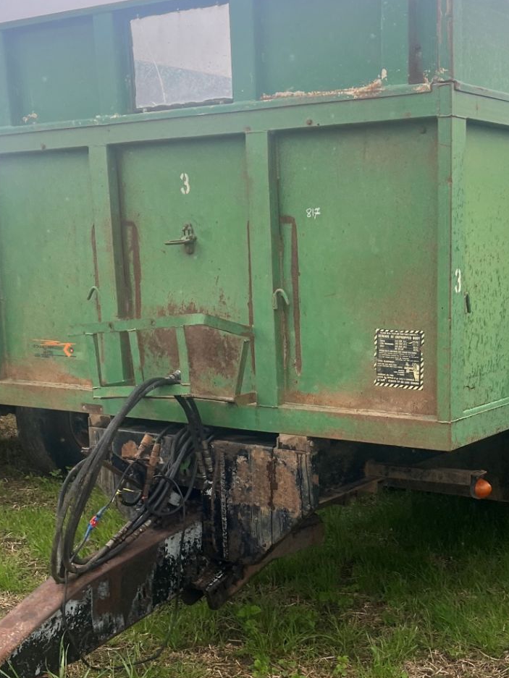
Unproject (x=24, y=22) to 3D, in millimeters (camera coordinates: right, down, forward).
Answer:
(-891, -1224, 4621)

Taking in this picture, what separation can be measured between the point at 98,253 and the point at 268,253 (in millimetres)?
824

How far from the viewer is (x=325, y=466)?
13.4 ft

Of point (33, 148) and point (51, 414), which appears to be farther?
point (51, 414)

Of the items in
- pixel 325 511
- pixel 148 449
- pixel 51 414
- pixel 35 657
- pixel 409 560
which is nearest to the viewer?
pixel 35 657

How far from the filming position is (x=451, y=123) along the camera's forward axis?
3.55 meters

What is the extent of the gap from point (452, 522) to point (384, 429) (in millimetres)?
2356

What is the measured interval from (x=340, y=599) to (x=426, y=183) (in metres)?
2.10

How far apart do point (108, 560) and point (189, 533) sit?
35 cm

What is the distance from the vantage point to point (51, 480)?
7511 mm

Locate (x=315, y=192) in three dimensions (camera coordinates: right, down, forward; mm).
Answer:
(212, -500, 3916)

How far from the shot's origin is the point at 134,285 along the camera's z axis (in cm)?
446

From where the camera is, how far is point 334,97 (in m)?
3.79

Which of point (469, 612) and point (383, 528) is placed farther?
point (383, 528)

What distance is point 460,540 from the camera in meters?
5.62

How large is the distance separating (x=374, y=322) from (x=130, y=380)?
1.11m

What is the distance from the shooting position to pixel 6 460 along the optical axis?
8.34m

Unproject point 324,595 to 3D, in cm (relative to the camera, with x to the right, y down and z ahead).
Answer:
(31, 114, 492)

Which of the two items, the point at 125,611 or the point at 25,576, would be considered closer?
the point at 125,611

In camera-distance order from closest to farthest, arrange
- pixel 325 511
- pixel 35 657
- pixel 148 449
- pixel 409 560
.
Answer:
pixel 35 657 < pixel 148 449 < pixel 409 560 < pixel 325 511

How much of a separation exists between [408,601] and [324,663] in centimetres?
70

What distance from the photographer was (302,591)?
16.4 ft

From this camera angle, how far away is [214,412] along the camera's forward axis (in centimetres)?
419
